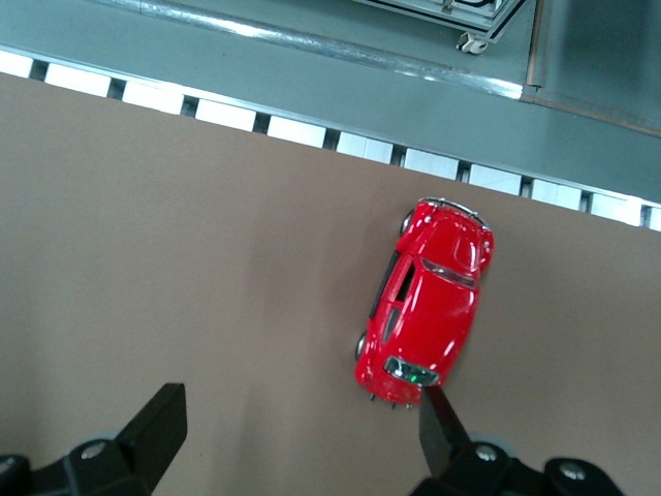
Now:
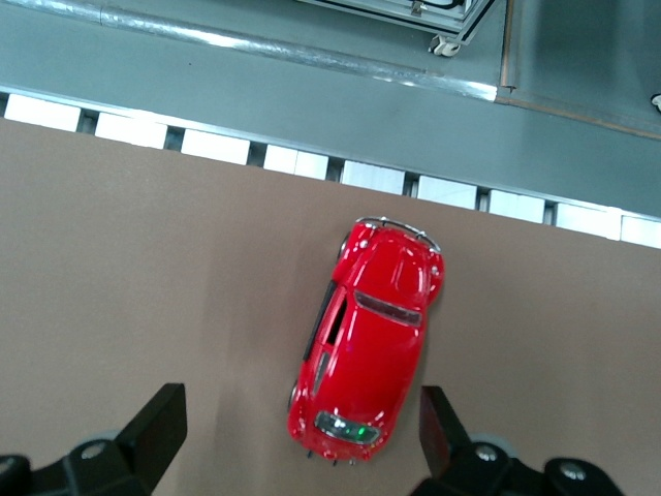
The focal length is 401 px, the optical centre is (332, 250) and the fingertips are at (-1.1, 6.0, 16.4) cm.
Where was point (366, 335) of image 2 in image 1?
[431, 294]
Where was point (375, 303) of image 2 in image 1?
[438, 269]
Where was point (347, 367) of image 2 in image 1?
[415, 319]
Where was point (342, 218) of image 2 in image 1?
[404, 197]
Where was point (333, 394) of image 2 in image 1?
[401, 343]
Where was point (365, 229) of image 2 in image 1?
[427, 207]
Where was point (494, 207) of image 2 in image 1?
[535, 194]
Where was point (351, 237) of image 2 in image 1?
[415, 213]
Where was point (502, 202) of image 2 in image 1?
[543, 190]
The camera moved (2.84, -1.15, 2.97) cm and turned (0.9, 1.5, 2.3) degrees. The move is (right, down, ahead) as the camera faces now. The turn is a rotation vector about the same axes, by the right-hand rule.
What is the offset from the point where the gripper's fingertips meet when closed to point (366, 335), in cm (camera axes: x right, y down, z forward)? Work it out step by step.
Same point in image 1: (431, 294)
Lens distortion: small
With the camera's turn undone = (431, 294) rotated by (-0.9, -1.5, -2.3) degrees = (422, 296)
Disparity in x = 422 − 366 = 56 px
Pixels from centre = 422 − 332 = 90 px
Depth = (focal length × move right − pixels from centre × move ahead) ÷ disparity = (401 × 2.84 − 90 × 2.97) ÷ 56 = (1138.84 − 267.3) ÷ 56 = 871.54 ÷ 56 = 15.6 cm
Right of the camera = (x − centre x) × depth ÷ focal length = (366 − 332) × 15.6 ÷ 401 = 1.3 cm
Down from the camera = (y − centre y) × depth ÷ focal length = (335 − 250) × 15.6 ÷ 401 = 3.3 cm
From the fingertips = (right, down, depth) − fingertips = (1.3, 3.3, 15.6) − (-1.1, 6.0, 16.4) = (2.4, -2.7, -0.8) cm
Between the fingers? no
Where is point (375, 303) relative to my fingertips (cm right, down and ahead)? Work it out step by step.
Same point in image 1: (438, 269)
Lens distortion: small
With the camera's turn undone = (438, 269) rotated by (-0.9, -1.5, -2.3) degrees = (428, 271)
Disparity in x = 428 − 375 = 53 px
Pixels from centre = 428 − 332 = 96 px
Depth = (focal length × move right − pixels from centre × move ahead) ÷ disparity = (401 × 2.84 − 96 × 2.97) ÷ 53 = (1138.84 − 285.12) ÷ 53 = 853.72 ÷ 53 = 16.1 cm
Right of the camera = (x − centre x) × depth ÷ focal length = (375 − 332) × 16.1 ÷ 401 = 1.7 cm
Down from the camera = (y − centre y) × depth ÷ focal length = (303 − 250) × 16.1 ÷ 401 = 2.1 cm
From the fingertips = (right, down, depth) − fingertips = (1.7, 2.1, 16.1) − (-1.1, 6.0, 16.4) = (2.8, -3.9, -0.3) cm
Between the fingers? no
